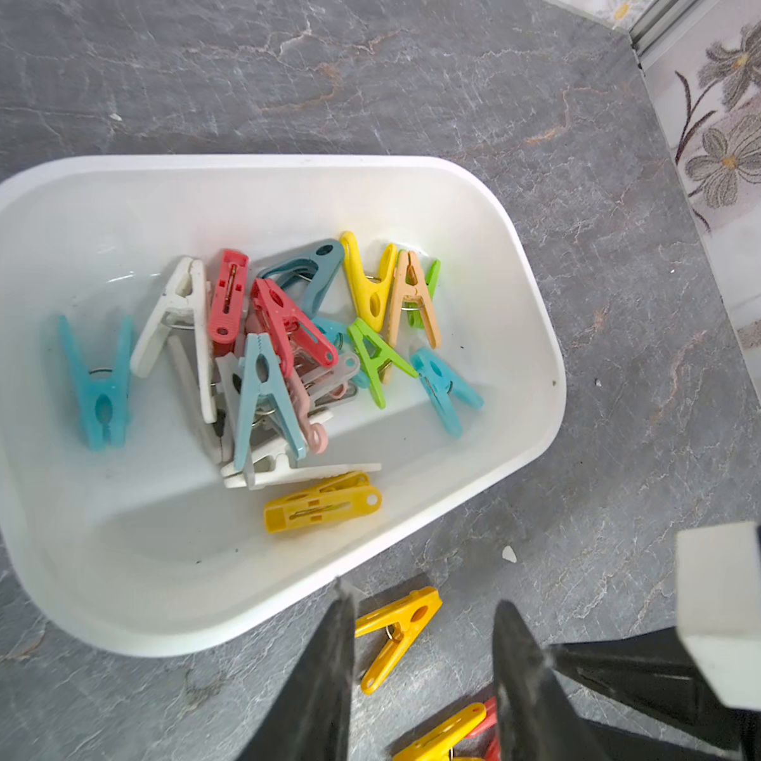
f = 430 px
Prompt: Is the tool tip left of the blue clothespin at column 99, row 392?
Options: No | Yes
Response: No

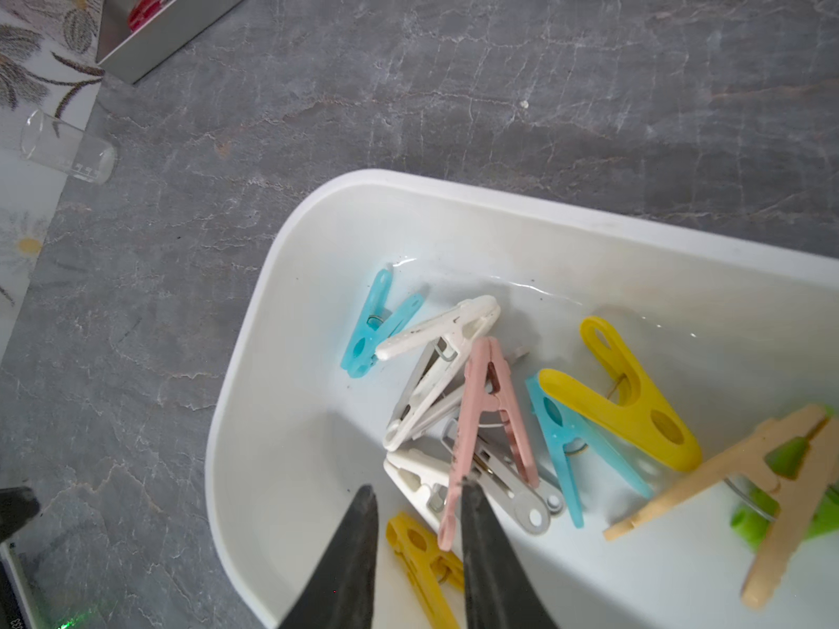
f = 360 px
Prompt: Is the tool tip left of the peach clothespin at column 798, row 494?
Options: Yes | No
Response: Yes

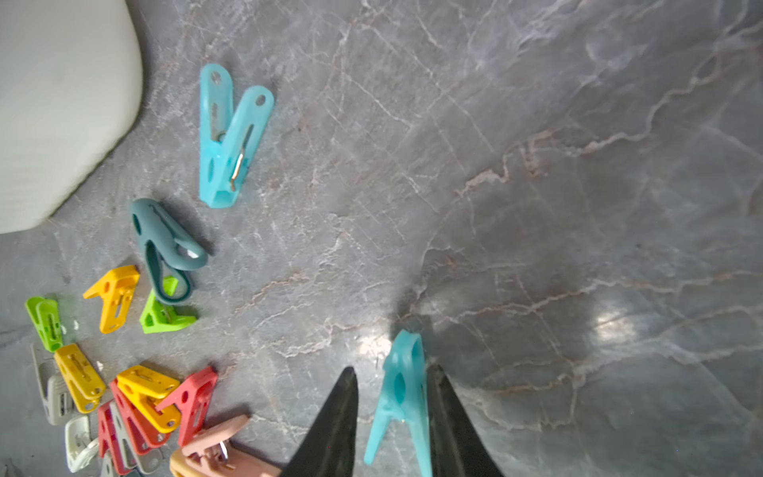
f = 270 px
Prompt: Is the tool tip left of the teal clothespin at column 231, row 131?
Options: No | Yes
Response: No

